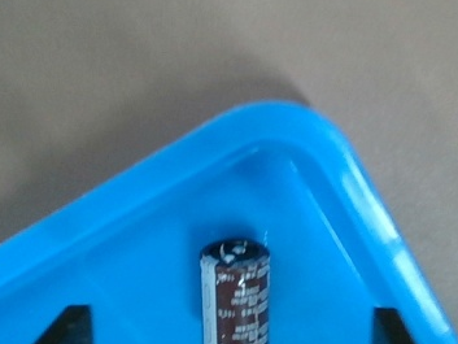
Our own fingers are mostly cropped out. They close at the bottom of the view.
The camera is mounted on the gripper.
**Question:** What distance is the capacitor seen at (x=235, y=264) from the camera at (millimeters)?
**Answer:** 202

